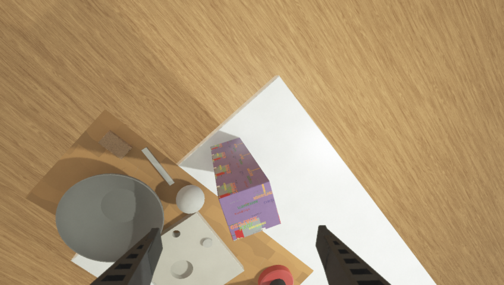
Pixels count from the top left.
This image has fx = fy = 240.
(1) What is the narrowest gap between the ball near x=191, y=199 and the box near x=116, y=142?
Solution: 12.3 cm
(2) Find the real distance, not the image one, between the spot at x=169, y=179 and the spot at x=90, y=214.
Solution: 16.3 cm
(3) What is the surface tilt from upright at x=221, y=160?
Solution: 0°
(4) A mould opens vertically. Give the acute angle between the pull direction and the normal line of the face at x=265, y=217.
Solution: 0°
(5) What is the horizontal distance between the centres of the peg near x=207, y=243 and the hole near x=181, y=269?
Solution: 8.7 cm
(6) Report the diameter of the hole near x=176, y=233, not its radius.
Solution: 1.8 cm
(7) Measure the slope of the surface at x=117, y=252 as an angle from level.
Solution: 58°
